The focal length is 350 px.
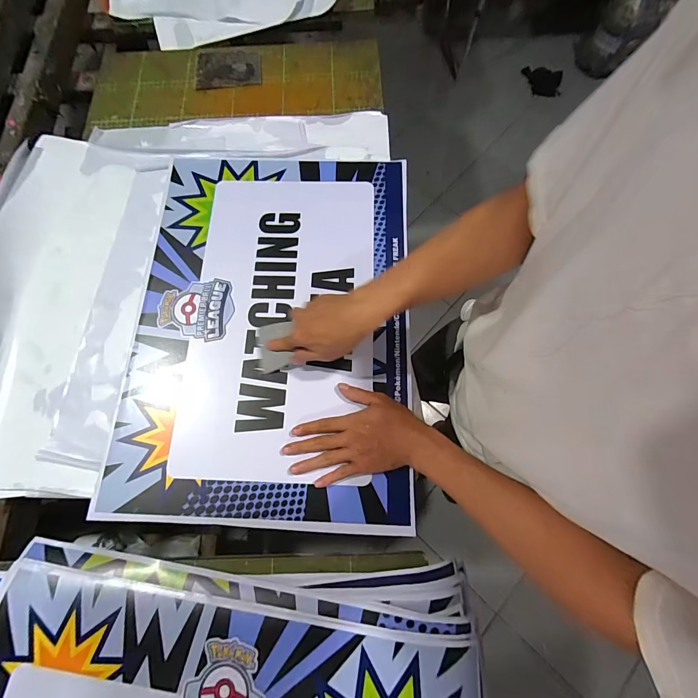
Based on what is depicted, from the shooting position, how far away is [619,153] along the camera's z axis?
9.62 inches

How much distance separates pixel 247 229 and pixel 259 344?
0.696 ft

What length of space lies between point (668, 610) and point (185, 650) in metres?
0.483

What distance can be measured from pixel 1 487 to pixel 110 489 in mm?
156

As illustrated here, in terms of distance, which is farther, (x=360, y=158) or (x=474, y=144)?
(x=474, y=144)

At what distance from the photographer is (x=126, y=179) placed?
63.1 cm

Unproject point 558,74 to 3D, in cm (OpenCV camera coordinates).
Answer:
(108.0, -142.5, 182.9)

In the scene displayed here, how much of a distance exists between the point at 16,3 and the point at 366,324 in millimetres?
1020

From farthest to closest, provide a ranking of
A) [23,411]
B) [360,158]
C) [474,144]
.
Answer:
[474,144] > [360,158] > [23,411]

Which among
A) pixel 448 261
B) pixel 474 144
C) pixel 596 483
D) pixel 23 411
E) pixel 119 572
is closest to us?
pixel 596 483

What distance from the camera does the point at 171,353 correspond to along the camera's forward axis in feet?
1.749

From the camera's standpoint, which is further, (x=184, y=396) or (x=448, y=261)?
(x=184, y=396)

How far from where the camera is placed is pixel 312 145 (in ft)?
2.131

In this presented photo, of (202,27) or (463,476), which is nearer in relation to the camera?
(463,476)

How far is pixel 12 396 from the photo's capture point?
508 millimetres

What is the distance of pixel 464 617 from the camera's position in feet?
1.472

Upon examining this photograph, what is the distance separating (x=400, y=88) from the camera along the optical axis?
1587mm

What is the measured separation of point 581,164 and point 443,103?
5.837 ft

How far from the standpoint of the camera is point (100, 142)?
25.58 inches

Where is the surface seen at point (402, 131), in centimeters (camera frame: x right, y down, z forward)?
(24.5, -102.9, 164.2)

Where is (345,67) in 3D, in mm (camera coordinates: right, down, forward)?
(-9, -560, 685)

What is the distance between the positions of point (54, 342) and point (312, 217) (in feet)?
1.525

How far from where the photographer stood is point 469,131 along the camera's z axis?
1.765 m
